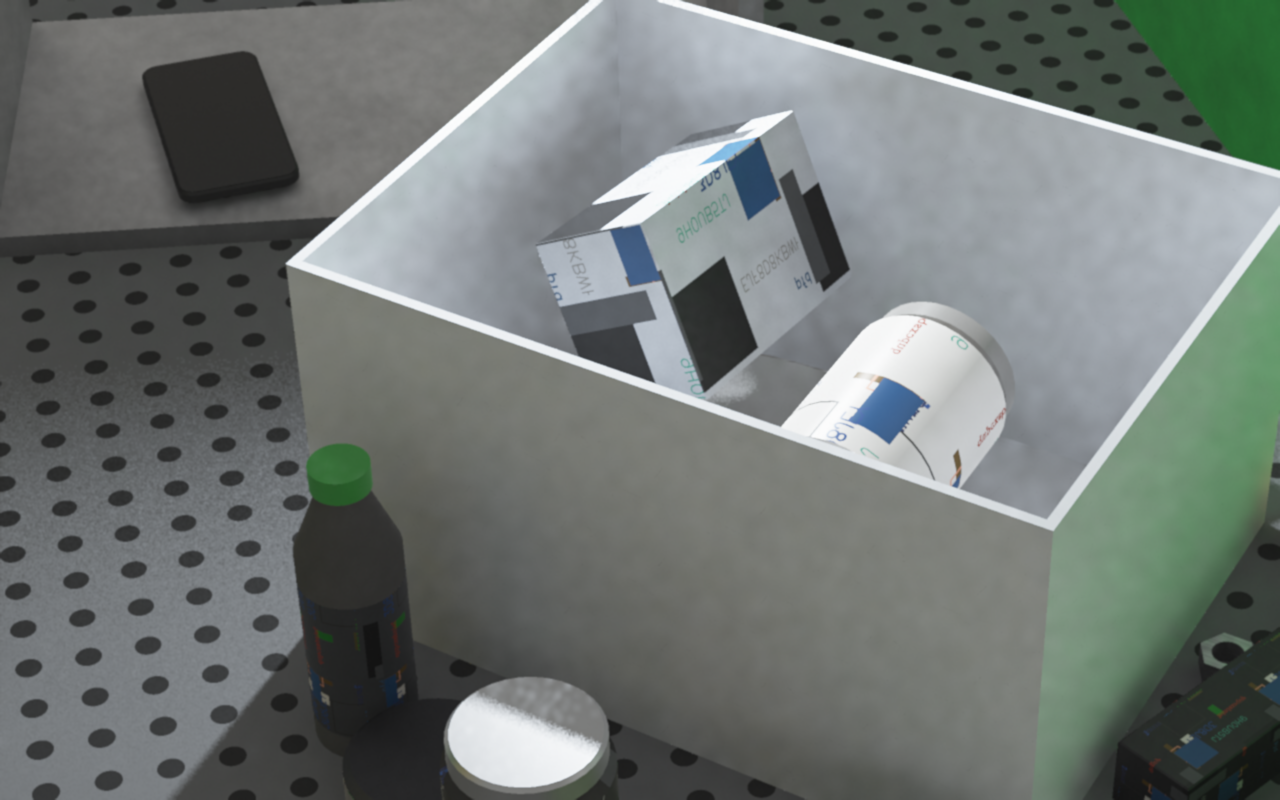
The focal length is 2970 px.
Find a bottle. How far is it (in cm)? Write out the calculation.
Pixel: (351, 598)
Edges: (299, 604), (407, 592)
Size in pixels = √((407 - 299)² + (604 - 592)²) = 109 px
Actual size ≈ 5.1 cm
Depth = focal length × actual size / size in pixels = 2970 × 5.1 / 109 = 139.0 cm
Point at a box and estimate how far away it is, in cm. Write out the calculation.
Pixel: (699, 257)
Edges: (641, 170), (766, 347)
Size in pixels = √((766 - 641)² + (347 - 170)²) = 217 px
Actual size ≈ 11.5 cm
Depth = focal length × actual size / size in pixels = 2970 × 11.5 / 217 = 157.4 cm
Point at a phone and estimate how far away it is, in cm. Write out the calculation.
Pixel: (219, 127)
Edges: (162, 144), (275, 108)
Size in pixels = √((275 - 162)² + (144 - 108)²) = 119 px
Actual size ≈ 7.7 cm
Depth = focal length × actual size / size in pixels = 2970 × 7.7 / 119 = 192.2 cm
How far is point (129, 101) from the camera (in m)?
1.919
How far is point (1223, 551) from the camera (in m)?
1.529
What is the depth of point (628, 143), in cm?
167.2
